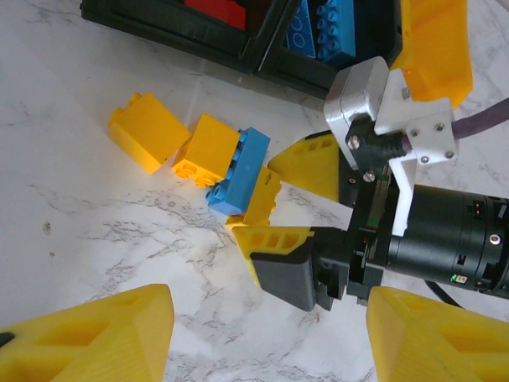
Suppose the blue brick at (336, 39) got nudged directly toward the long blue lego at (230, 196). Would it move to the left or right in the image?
Left

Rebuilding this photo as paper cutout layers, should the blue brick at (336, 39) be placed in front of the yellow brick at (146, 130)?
No

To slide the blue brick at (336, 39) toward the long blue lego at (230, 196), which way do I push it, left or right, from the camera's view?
Left

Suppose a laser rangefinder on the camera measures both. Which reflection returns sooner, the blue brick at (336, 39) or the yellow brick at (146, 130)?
The yellow brick

